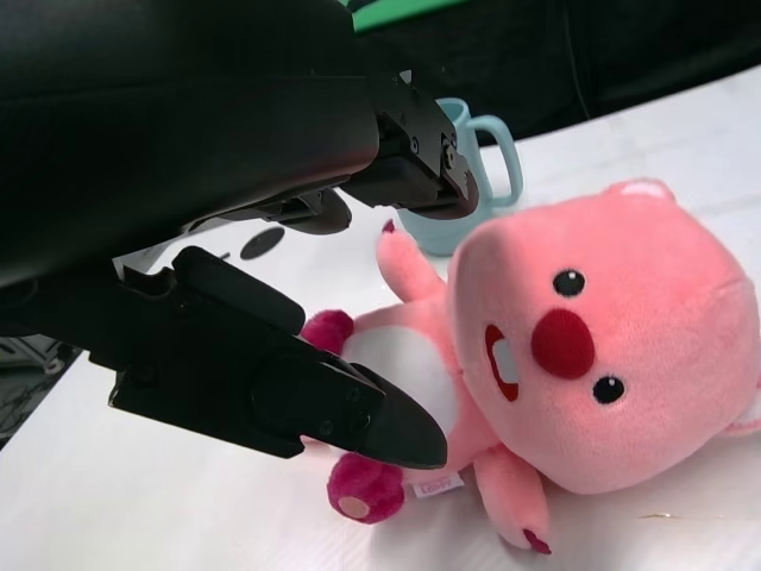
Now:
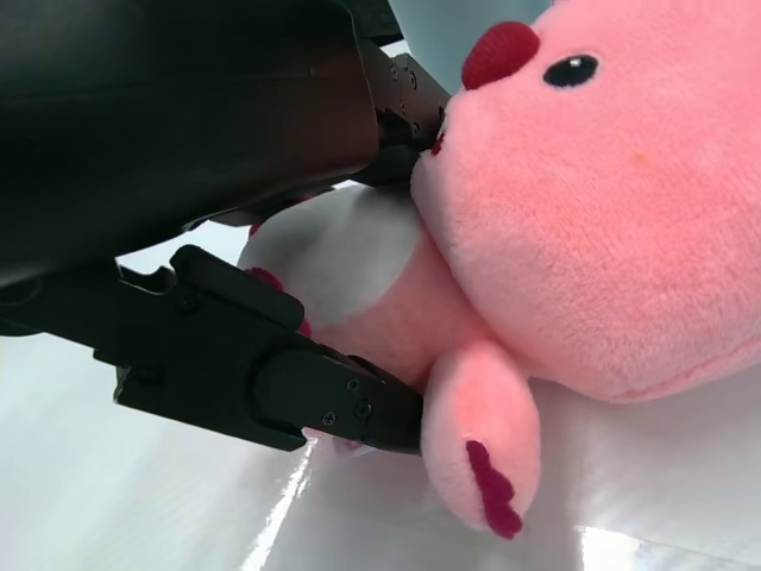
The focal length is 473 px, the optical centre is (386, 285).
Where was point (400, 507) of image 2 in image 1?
[459, 525]
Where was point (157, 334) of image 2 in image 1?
on the gripper
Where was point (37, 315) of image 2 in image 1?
on the gripper
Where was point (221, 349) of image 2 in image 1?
on the gripper
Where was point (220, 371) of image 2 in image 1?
on the gripper
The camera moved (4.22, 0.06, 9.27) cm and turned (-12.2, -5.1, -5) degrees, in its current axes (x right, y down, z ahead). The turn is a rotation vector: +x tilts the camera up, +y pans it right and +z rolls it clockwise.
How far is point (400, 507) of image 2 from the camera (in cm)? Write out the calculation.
Match in image 1: (459, 525)
Lens distortion: small
Corrected for the turn = (459, 525) rotated by (12.2, 5.1, 5) degrees = (479, 418)
Disparity in y = 418 - 507 = -89 px
Pixels from centre = 418 - 285 = 133 px
Depth = (focal length · move down - pixels from centre · move ahead) / disparity = (473 · 0.06 - 133 · 9.27) / (-89) = (28.38 - 1232.91) / (-89) = -1204.53 / (-89) = 13.5 cm
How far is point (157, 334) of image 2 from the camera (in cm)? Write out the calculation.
Match in image 1: it moves with the camera, so can't triangulate
Depth ≈ 7.8 cm
